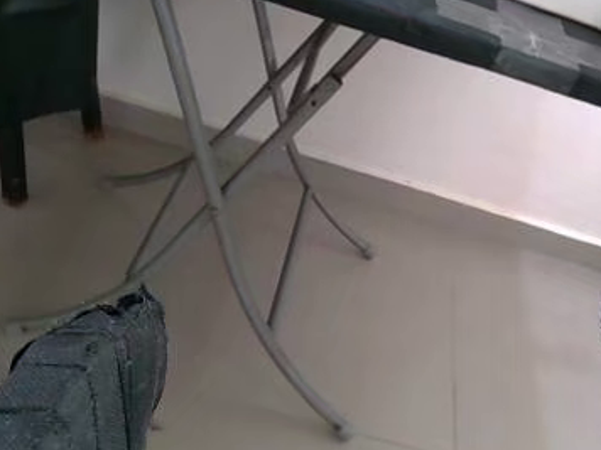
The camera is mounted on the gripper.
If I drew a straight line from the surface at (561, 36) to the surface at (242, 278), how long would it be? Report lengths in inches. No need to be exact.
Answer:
That's roughly 21 inches.
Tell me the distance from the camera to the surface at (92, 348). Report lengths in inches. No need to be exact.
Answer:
Approximately 3 inches.
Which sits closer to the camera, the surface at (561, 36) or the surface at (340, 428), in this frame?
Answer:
The surface at (561, 36), it seems.
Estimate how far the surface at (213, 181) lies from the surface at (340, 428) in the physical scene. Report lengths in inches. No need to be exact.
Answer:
18 inches or so.
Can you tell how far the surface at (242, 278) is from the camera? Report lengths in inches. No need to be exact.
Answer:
Its depth is about 36 inches.
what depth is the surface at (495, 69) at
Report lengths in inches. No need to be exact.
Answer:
I'd estimate 19 inches.
